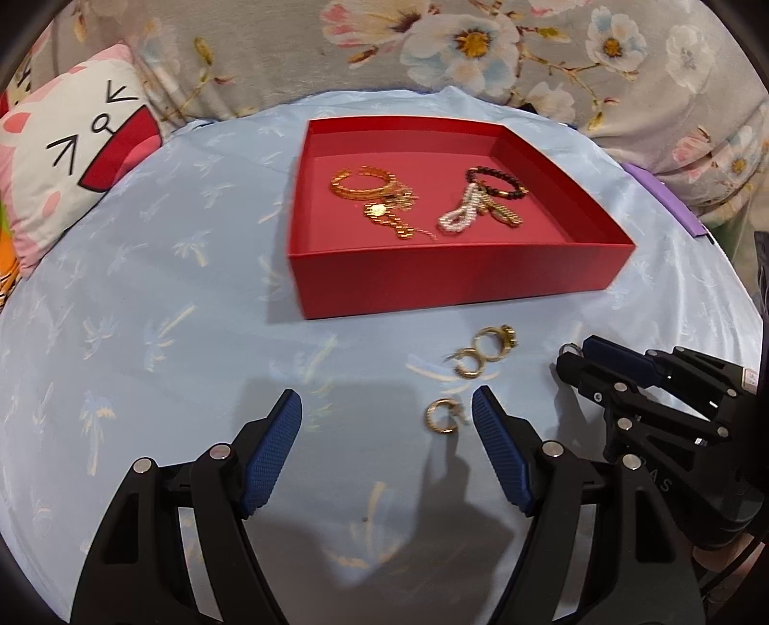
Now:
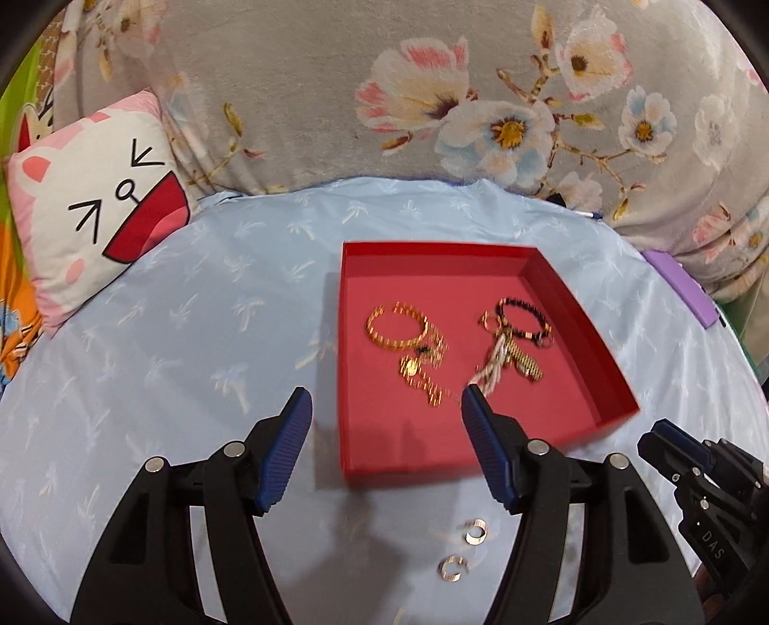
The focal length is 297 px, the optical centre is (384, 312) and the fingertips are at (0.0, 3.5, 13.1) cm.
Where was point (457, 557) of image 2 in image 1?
[448, 402]
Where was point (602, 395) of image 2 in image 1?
[592, 242]
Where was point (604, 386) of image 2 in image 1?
[592, 232]
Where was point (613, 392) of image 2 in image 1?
[603, 234]
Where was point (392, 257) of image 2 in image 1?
[358, 132]
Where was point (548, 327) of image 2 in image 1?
[523, 190]
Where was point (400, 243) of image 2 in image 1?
[365, 118]
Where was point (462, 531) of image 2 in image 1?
[452, 363]
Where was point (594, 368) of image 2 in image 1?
[579, 218]
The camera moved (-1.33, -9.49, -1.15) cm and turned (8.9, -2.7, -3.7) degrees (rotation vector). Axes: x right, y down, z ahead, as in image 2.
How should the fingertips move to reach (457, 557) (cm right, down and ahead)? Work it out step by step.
In image 1: (448, 402)
Lens distortion: too large to triangulate
Estimated depth ≈ 14.2 cm
Right of the camera ≈ 4.8 cm
Down from the camera ≈ 16.3 cm
From the fingertips = (right, down, depth) - fingertips = (4.8, 16.3, 14.2) - (0.0, 3.5, 13.1) = (4.8, 12.8, 1.1) cm
Between the fingers? no
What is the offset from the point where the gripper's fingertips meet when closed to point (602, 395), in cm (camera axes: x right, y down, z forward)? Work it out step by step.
In image 1: (592, 242)
Lens distortion: too large to triangulate
Estimated depth ≈ 21.7 cm
Right of the camera ≈ 20.7 cm
Down from the camera ≈ 7.9 cm
From the fingertips = (right, down, depth) - fingertips = (20.7, 7.9, 21.7) - (0.0, 3.5, 13.1) = (20.7, 4.4, 8.6) cm
Between the fingers? no
